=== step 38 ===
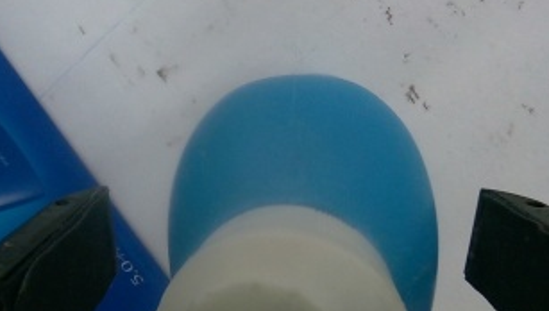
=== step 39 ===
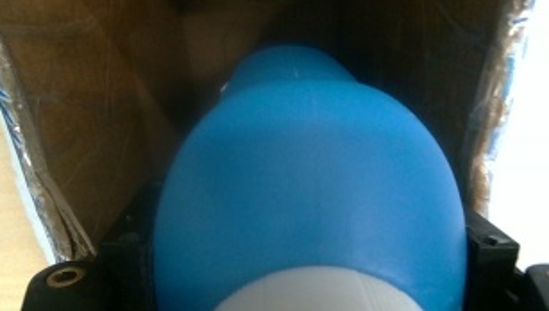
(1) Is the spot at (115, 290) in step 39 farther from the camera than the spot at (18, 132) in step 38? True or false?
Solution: False
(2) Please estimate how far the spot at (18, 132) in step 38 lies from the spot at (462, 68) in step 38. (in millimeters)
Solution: About 245 mm
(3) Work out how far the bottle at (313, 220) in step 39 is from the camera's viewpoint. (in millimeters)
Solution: About 65 mm
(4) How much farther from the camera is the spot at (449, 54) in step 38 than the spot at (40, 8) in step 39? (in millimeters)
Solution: 125 mm
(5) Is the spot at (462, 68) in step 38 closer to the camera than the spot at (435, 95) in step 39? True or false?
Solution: False
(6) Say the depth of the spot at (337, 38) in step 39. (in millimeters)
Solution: About 227 mm
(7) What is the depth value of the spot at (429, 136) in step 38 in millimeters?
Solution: About 220 mm
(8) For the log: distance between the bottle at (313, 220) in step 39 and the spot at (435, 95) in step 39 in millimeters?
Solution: About 55 mm
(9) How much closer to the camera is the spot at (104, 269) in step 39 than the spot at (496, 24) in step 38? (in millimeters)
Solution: 137 mm
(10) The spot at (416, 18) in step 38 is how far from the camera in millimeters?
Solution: About 211 mm
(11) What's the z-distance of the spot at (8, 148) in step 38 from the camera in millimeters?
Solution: About 196 mm
